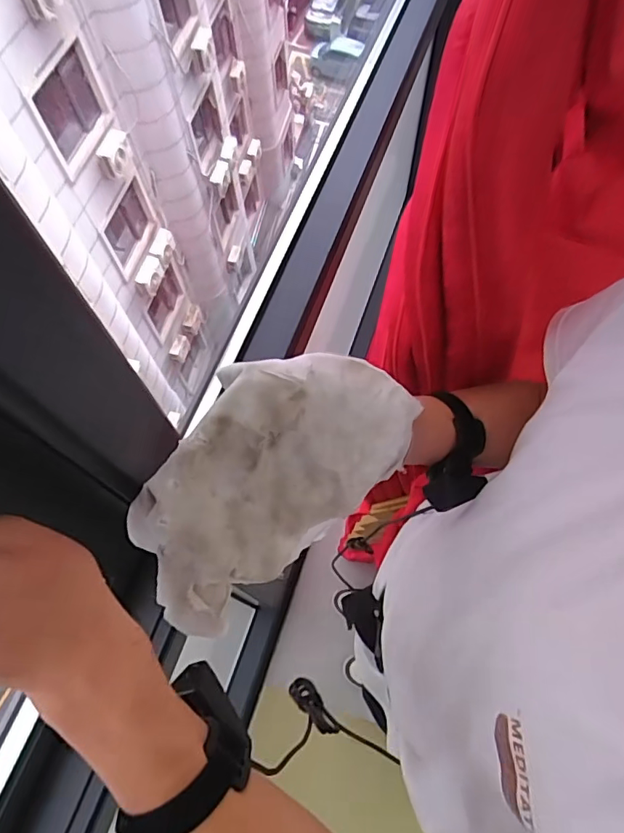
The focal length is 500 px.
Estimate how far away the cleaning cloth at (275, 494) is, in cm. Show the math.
Endpoints: (165, 619), (410, 394)
Physical span: about 24.1 cm
Span in the image = sqrt((410 - 165)^2 + (619 - 394)^2) = 333 px
Depth = focal length * physical span / span in the image = 500 * 24.1 / 333 = 36.2 cm
